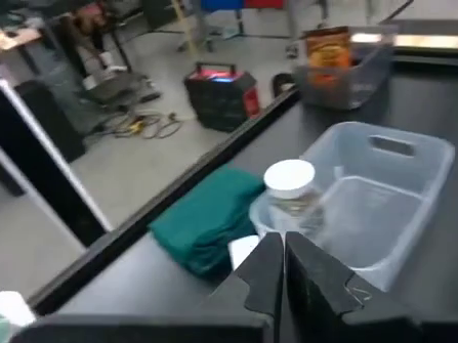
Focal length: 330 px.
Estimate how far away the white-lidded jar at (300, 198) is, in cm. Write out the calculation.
Physical span ≈ 5.0 cm
Endpoints: (270, 205), (320, 195)
Span in pixels = √((320 - 270)² + (205 - 195)²) = 51 px
Depth = focal length × physical span / span in pixels = 330 × 5.0 / 51 = 32.4 cm
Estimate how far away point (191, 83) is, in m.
2.260
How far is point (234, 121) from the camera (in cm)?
223.6
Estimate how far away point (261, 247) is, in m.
0.092
